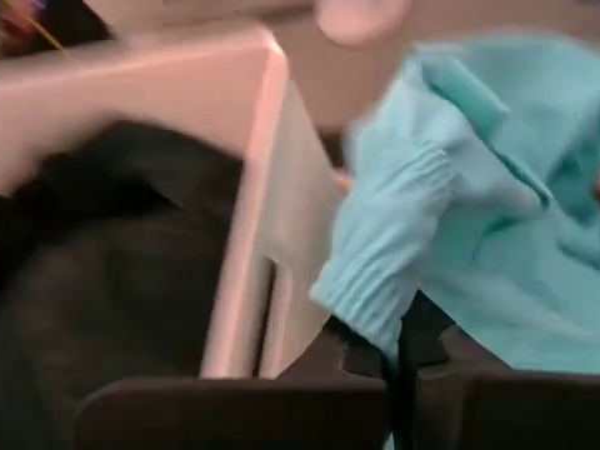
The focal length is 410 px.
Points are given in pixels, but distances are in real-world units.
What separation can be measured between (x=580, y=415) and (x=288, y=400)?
0.03m

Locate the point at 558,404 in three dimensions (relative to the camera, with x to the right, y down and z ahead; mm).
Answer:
(22, 15, 32)

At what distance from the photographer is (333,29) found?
46.0cm

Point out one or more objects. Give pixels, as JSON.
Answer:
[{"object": "ribbed cuff", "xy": [368, 294]}, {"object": "bin wall", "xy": [256, 214]}, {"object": "turquoise garment", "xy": [485, 275]}]

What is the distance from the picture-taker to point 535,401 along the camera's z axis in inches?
1.30

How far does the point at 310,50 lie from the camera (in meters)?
0.47

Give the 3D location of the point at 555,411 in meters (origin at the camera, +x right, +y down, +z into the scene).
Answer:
(0.021, 0.016, 0.032)

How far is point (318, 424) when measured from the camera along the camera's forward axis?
33 mm

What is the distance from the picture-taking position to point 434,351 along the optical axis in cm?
6.4

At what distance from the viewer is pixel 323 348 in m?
0.07

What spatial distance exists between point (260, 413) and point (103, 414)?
0.044 feet

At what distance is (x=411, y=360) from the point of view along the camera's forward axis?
64 mm

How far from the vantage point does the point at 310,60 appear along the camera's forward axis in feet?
1.51
